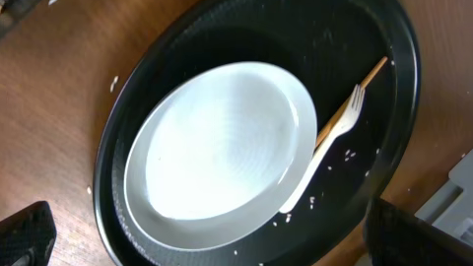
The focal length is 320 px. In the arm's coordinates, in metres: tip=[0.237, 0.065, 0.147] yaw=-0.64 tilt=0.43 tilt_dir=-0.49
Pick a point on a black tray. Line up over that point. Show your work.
Black tray: at (305, 18)
Where the gripper would land: (124, 78)
Gap right in the image ≈ 0.160 m
Gap up in the image ≈ 0.031 m
Image right, in the arm's axes = (cos(yaw), sin(yaw)) = (cos(-0.64), sin(-0.64)) = (0.802, -0.597)
Image up, in the arm's axes = (-sin(yaw), cos(yaw)) = (0.597, 0.802)
Move = gap right × image right + gap up × image up = 0.160 × (0.802, -0.597) + 0.031 × (0.597, 0.802) = (0.147, -0.071) m
New position = tip + move = (0.237, 0.065) + (0.147, -0.071) = (0.384, -0.006) m
Distance to move = √(0.147² + (-0.071)²) = 0.163 m
Lined up already (within 0.02 m)? 0.163 ≥ 0.02, so no
